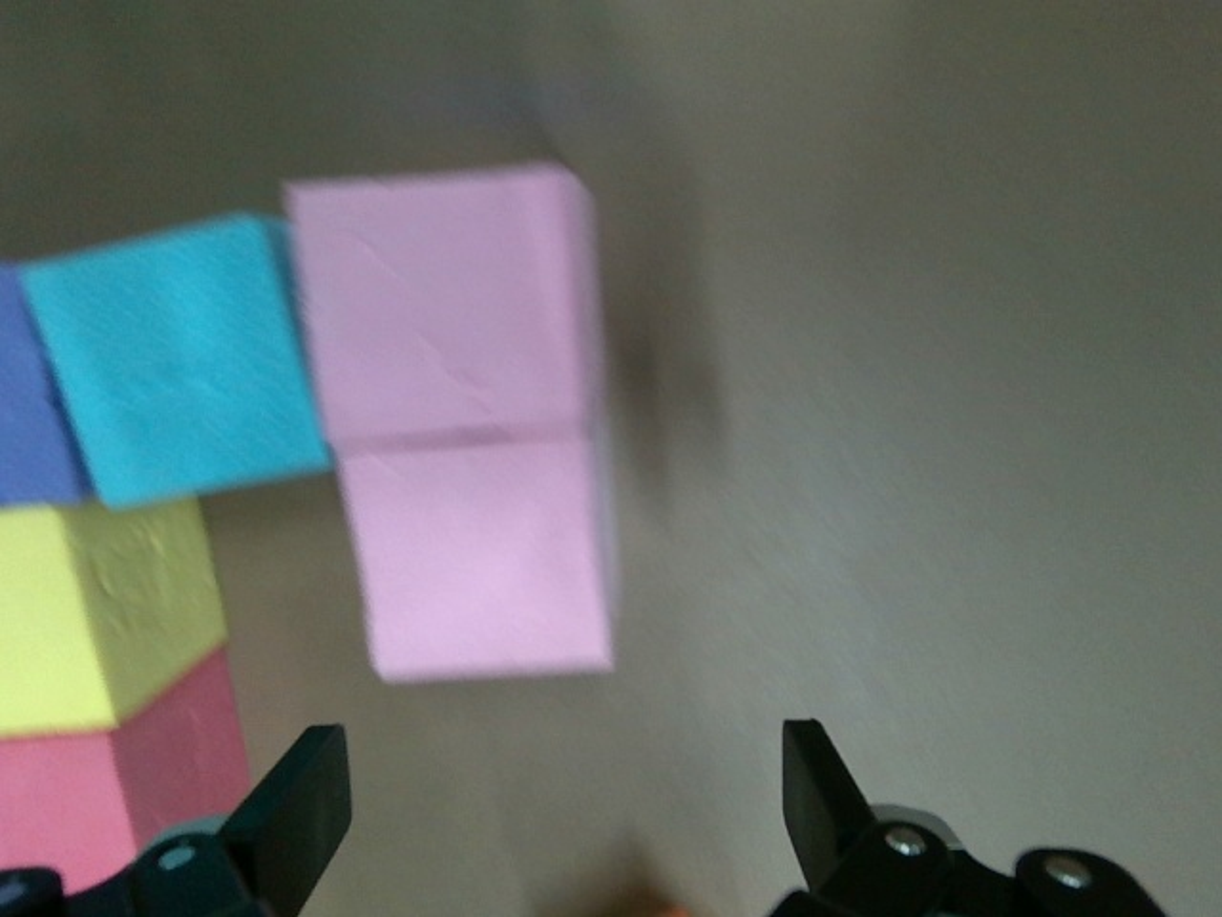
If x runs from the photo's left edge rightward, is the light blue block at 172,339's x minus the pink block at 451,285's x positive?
no
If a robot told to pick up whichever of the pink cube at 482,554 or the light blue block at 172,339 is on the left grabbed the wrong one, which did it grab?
the pink cube
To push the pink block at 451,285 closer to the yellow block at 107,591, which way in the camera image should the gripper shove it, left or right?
left
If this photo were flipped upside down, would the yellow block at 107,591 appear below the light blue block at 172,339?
no
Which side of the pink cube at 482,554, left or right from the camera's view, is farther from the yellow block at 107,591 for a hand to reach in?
right
